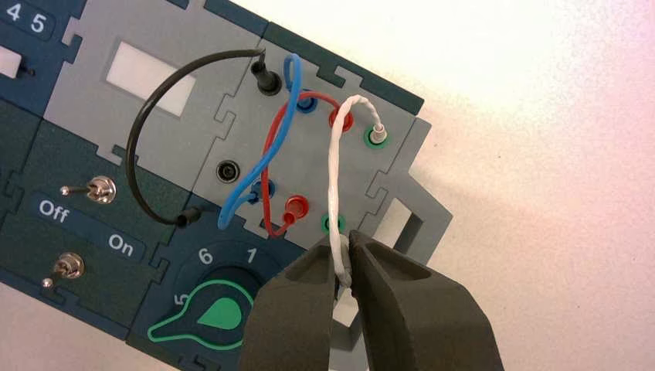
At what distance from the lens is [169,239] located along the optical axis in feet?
0.659

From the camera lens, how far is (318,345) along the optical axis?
0.226 feet

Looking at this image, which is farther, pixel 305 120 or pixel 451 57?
pixel 451 57

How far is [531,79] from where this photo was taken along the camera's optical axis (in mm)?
265

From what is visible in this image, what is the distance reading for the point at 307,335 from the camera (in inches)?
2.73

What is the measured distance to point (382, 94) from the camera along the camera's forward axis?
18.7cm

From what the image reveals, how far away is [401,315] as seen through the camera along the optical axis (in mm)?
73

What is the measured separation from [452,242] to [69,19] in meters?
0.310

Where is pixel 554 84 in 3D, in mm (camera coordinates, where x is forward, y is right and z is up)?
(265, 186, 81)

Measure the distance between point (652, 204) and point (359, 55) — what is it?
275 mm

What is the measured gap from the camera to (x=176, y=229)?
0.656 ft

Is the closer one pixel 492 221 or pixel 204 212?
pixel 204 212

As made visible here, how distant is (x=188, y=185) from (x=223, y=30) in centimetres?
9.2

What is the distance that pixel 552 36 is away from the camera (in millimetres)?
260

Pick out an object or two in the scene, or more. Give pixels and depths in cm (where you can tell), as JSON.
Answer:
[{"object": "white wire", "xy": [334, 174]}, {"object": "black wire", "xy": [132, 147]}, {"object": "green-ringed socket", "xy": [376, 137], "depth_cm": 18.4}, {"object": "red wire", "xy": [266, 185]}]

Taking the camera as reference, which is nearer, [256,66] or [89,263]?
[256,66]

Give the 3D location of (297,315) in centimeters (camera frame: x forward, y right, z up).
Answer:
(7.2, -0.6, -2.9)
